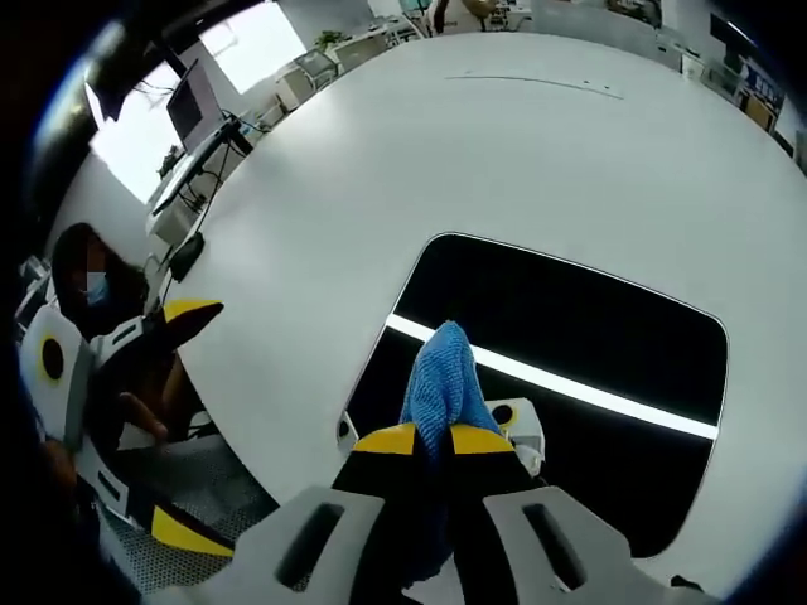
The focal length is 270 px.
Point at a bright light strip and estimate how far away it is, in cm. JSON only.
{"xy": [486, 358], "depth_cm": 13.9}
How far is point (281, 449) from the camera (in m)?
0.154
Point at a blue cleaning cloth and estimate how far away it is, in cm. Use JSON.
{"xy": [444, 393], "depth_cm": 10.5}
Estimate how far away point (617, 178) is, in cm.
16.3
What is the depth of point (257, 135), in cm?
285.3
